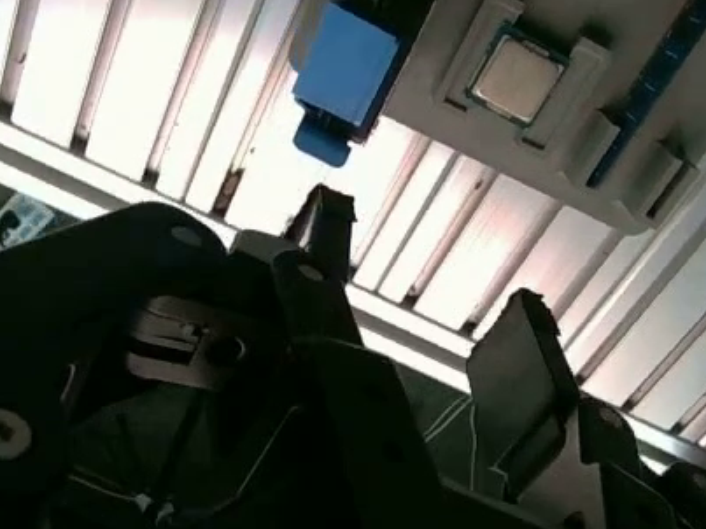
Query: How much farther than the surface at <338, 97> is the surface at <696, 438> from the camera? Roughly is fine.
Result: 245 mm behind.
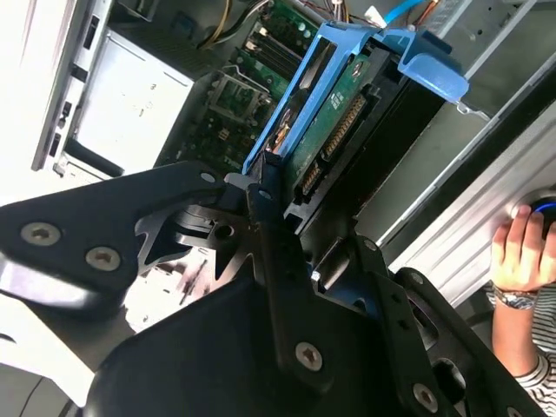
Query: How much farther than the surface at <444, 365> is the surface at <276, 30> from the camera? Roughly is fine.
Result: 307 mm behind.
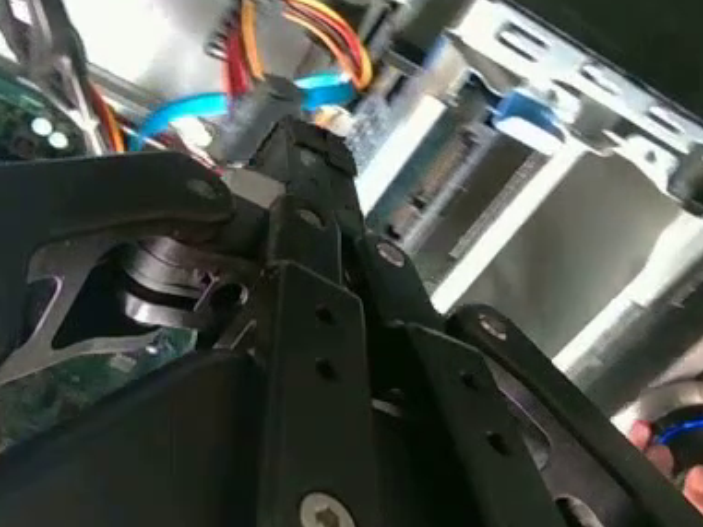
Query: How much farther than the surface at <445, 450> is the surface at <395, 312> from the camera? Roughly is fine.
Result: 28 mm behind.
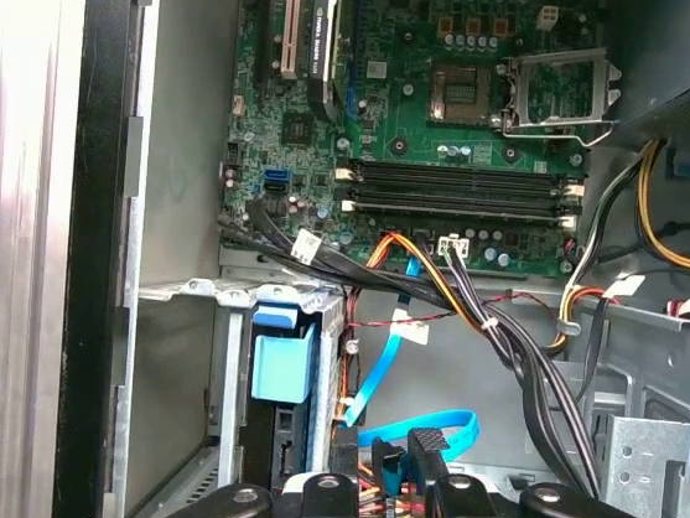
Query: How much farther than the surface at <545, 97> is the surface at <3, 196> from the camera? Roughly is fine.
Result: 64 mm behind.
